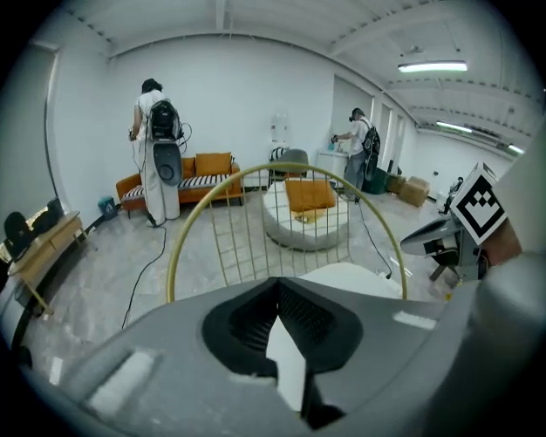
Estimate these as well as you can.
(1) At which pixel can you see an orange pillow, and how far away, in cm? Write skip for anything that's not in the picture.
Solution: (311, 194), 134 centimetres
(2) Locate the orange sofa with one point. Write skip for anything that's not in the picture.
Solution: (193, 173)
